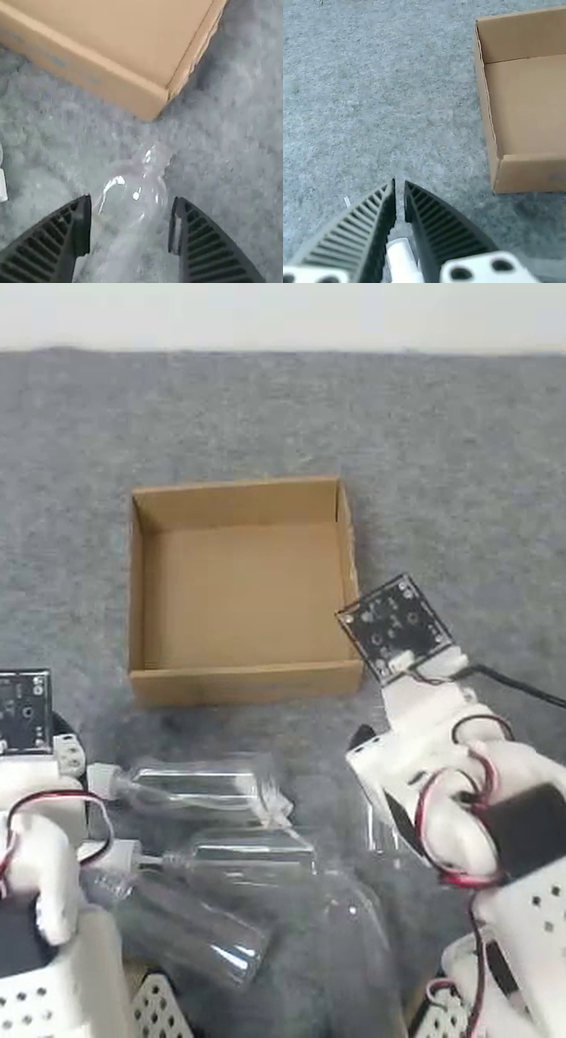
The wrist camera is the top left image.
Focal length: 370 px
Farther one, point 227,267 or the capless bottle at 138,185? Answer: the capless bottle at 138,185
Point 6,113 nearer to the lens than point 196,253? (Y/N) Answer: N
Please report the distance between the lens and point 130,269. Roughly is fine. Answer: ~21cm
